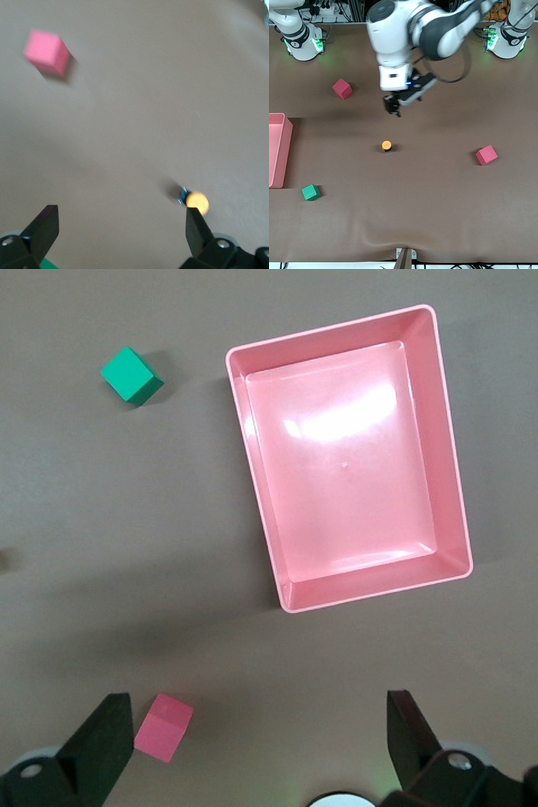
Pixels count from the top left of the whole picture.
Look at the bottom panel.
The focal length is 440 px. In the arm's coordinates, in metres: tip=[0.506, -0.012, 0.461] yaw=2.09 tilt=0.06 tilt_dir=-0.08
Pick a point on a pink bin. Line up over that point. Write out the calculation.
Pink bin: at (445, 437)
Spot straight below the gripper: (288, 528)
Error right in the picture ≈ 0.190 m
Error up in the picture ≈ 0.118 m
Picture right, in the arm's axes = (cos(yaw), sin(yaw)) = (cos(2.09), sin(2.09)) = (-0.496, 0.868)
Picture up, in the arm's axes = (-sin(yaw), cos(yaw)) = (-0.868, -0.496)
Move = error right × picture right + error up × picture up = 0.190 × (-0.496, 0.868) + 0.118 × (-0.868, -0.496) = (-0.197, 0.106) m
Target = tip + move = (0.506, -0.012) + (-0.197, 0.106) = (0.309, 0.094) m
Distance to move = √((-0.197)² + 0.106²) = 0.224 m
Lined up to begin with (within 0.02 m)? 0.224 ≥ 0.02, so no
